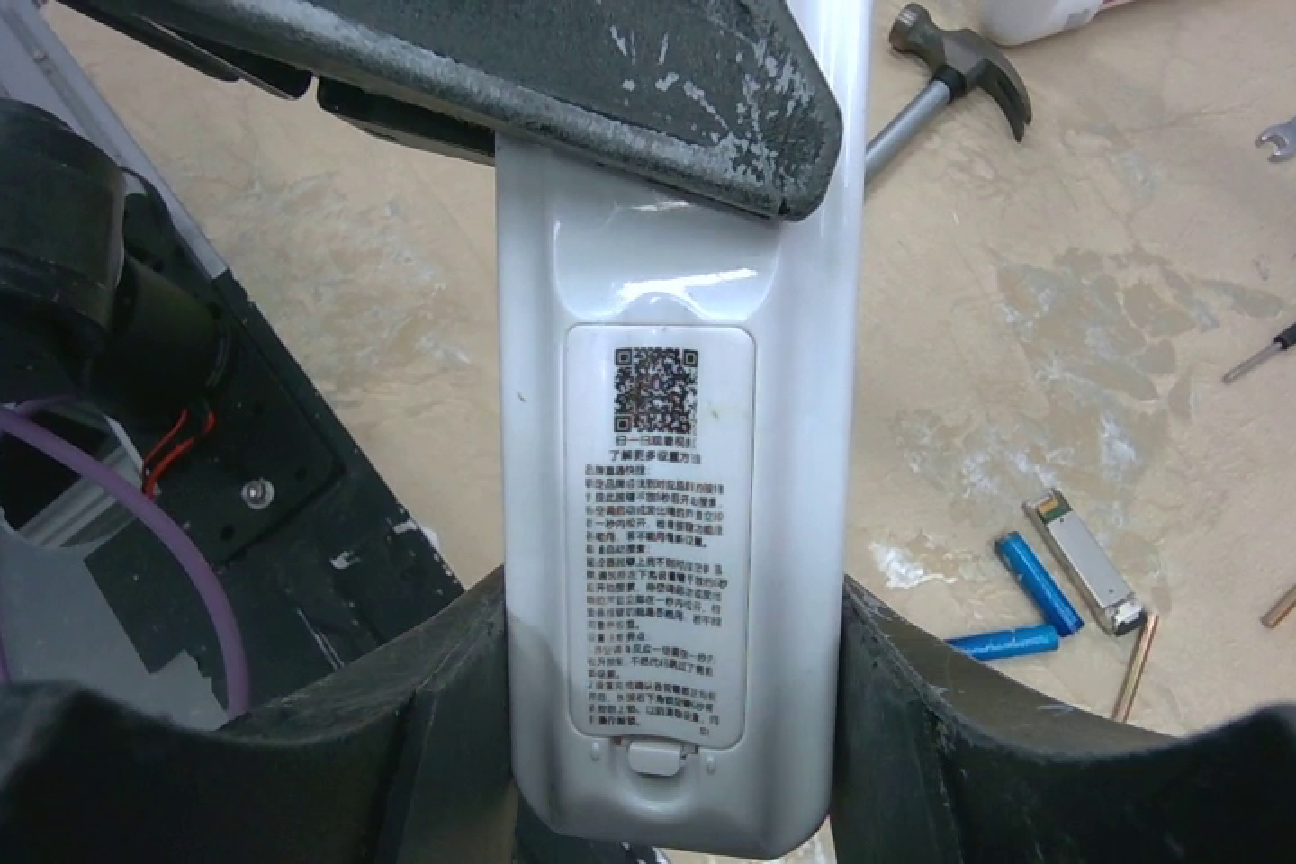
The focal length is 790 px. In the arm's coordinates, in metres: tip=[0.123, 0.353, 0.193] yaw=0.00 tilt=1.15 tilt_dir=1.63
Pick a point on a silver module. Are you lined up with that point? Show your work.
Silver module: pixel (1106, 593)
Going straight down, the gripper lands at: (674, 580)
Error right in the image ≈ 0.141 m
Error up in the image ≈ 0.017 m
Image right, in the arm's axes = (cos(yaw), sin(yaw)) = (cos(0.00), sin(0.00)) = (1.000, 0.000)
Image up, in the arm's axes = (-sin(yaw), cos(yaw)) = (0.000, 1.000)
Move = error right × image right + error up × image up = 0.141 × (1.000, 0.000) + 0.017 × (0.000, 1.000) = (0.141, 0.017) m
Goal = tip + move = (0.123, 0.353) + (0.141, 0.017) = (0.264, 0.370) m
Distance to move = √(0.141² + 0.017²) = 0.142 m
Lined up (within 0.02 m)? 0.142 ≥ 0.02, so no
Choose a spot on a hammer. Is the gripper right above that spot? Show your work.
Hammer: pixel (963, 58)
Going straight down, the gripper lands at: (674, 580)
Error right in the image ≈ 0.113 m
Error up in the image ≈ 0.255 m
Image right, in the arm's axes = (cos(yaw), sin(yaw)) = (cos(0.00), sin(0.00)) = (1.000, 0.000)
Image up, in the arm's axes = (-sin(yaw), cos(yaw)) = (0.000, 1.000)
Move = error right × image right + error up × image up = 0.113 × (1.000, 0.000) + 0.255 × (0.000, 1.000) = (0.113, 0.255) m
Goal = tip + move = (0.123, 0.353) + (0.113, 0.255) = (0.236, 0.608) m
Distance to move = √(0.113² + 0.255²) = 0.279 m
Lined up (within 0.02 m)? 0.279 ≥ 0.02, so no
